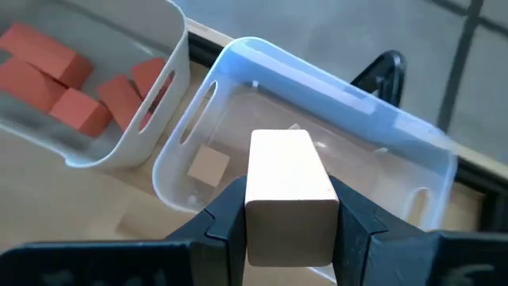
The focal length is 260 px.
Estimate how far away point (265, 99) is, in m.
0.276
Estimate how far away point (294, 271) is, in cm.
24.9
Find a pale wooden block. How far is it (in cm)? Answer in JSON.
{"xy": [209, 165], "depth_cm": 26.3}
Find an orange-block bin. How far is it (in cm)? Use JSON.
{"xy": [80, 111], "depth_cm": 22.1}
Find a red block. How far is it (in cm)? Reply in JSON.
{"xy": [121, 99], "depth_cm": 24.0}
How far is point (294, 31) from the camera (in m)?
1.286
